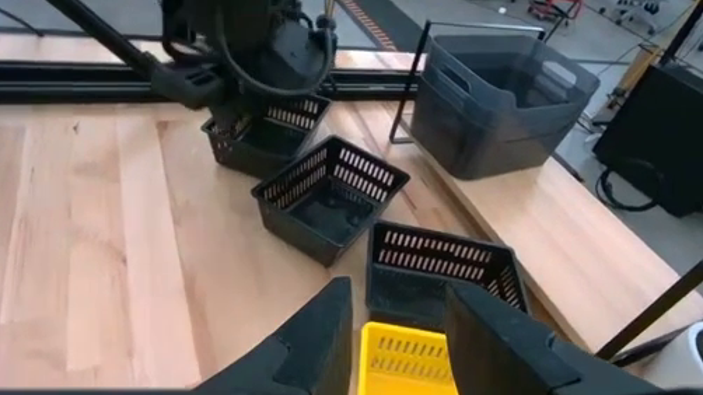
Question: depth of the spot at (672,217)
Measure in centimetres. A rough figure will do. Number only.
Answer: 221

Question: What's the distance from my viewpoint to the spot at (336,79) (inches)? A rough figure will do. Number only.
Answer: 31

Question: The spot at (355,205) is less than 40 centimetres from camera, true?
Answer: Nope.

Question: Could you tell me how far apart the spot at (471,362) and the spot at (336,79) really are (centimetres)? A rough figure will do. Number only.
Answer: 73

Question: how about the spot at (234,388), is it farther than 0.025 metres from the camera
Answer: Yep.

